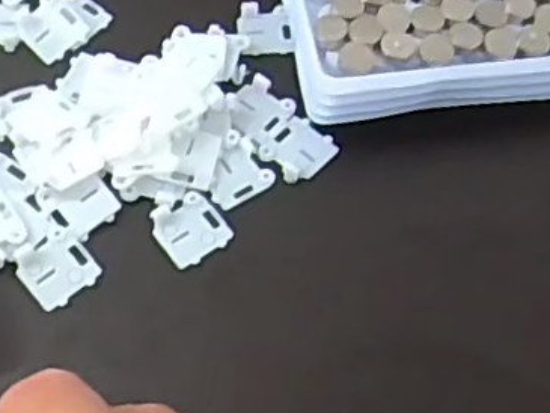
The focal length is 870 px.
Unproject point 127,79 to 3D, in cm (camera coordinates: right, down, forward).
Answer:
(-4.8, -4.2, 28.5)

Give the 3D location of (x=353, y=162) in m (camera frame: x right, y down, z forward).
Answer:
(0.026, -0.015, 0.291)

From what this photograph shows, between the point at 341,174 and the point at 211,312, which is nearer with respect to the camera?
the point at 211,312

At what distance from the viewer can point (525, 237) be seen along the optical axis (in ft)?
0.917

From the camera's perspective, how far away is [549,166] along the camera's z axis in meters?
0.298

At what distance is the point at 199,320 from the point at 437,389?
72 mm

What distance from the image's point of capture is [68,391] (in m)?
0.185

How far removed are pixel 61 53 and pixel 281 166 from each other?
0.290 feet

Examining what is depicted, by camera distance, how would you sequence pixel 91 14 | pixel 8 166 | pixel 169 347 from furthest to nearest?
1. pixel 91 14
2. pixel 8 166
3. pixel 169 347

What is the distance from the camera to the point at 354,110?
0.282m

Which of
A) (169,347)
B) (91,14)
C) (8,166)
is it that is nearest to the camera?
(169,347)

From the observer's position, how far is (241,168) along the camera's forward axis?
11.18 inches

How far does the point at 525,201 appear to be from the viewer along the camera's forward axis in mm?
289

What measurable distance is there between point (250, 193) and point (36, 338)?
79 millimetres

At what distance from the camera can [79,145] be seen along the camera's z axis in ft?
0.905

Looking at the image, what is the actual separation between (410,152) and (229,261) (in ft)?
0.247

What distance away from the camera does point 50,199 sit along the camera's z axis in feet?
0.893

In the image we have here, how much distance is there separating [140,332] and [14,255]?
0.045 metres

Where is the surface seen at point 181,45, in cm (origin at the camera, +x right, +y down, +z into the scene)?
(-3.2, -5.5, 29.6)

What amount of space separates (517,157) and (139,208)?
130 millimetres

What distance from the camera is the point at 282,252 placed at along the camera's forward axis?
0.888ft

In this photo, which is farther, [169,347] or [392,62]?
[392,62]
